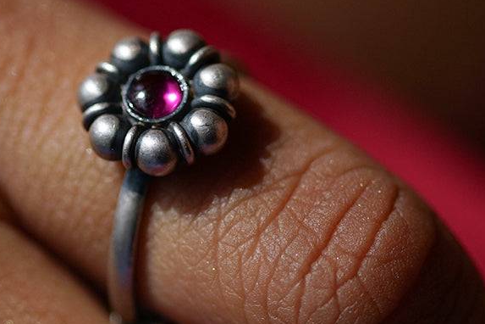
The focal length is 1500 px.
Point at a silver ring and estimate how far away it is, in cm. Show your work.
Pixel: (151, 136)
Edge pixels: (118, 323), (173, 33)
Size in pixels = √((173 - 118)² + (323 - 33)²) = 295 px
Physical size ≈ 1.9 cm
Depth = focal length × physical size / size in pixels = 1500 × 1.9 / 295 = 9.7 cm
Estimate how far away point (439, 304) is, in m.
0.10
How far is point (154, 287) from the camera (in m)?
0.10
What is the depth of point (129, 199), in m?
0.10
